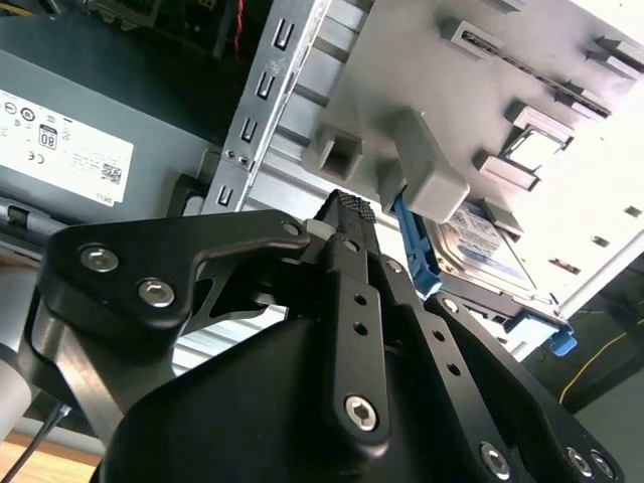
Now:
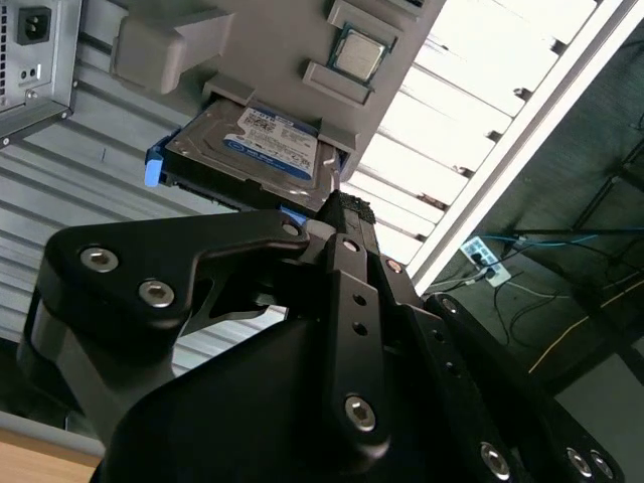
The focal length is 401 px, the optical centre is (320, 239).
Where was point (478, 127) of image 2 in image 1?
[619, 203]
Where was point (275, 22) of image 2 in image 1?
[460, 120]
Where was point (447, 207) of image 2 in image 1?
[578, 271]
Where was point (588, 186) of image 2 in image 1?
hidden
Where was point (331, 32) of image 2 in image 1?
[509, 130]
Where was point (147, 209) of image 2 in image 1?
hidden
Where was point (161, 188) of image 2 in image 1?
hidden
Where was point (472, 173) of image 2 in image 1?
[606, 242]
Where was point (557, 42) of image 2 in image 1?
out of view
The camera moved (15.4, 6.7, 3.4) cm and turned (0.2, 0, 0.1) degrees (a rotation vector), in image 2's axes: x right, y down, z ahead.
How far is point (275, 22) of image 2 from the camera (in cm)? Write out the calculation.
In image 1: (460, 120)
Lens distortion: small
With the camera's turn undone = (460, 120) rotated by (-0.2, 0, -0.1) degrees = (460, 121)
Parallax in x = 460 − 275 = 185 px
Pixels from centre = 460 − 320 = 140 px
Depth = (focal length × move right − pixels from centre × move ahead) / parallax = (401 × 15.4 − 140 × 3.4) / 185 = (6175.4 − 476) / 185 = 5699.4 / 185 = 30.8 cm
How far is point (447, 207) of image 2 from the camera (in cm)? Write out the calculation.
In image 1: (578, 271)
Lens distortion: small
With the camera's turn undone = (578, 271) rotated by (-0.2, 0, -0.1) degrees = (578, 272)
Parallax in x = 578 − 447 = 131 px
Pixels from centre = 578 − 320 = 258 px
Depth = (focal length × move right − pixels from centre × move ahead) / parallax = (401 × 15.4 − 258 × 3.4) / 131 = (6175.4 − 877.2) / 131 = 5298.2 / 131 = 40.4 cm
